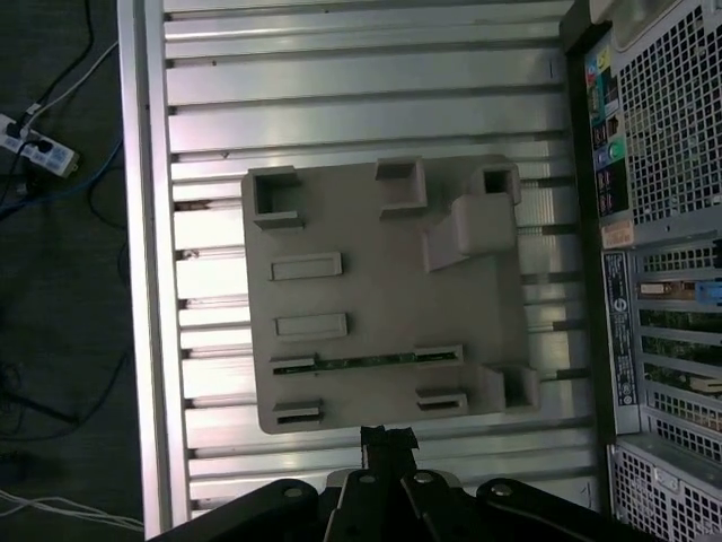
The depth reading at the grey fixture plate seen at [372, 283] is 35.3 centimeters.
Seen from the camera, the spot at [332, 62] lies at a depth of 36.7 centimeters.
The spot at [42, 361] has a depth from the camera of 117.1 centimeters.
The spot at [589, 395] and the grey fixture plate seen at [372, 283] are 20.0 centimeters apart.
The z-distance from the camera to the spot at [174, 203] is 36.3 centimeters.
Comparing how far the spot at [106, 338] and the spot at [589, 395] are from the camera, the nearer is the spot at [589, 395].
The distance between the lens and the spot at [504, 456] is 35.9 centimeters.
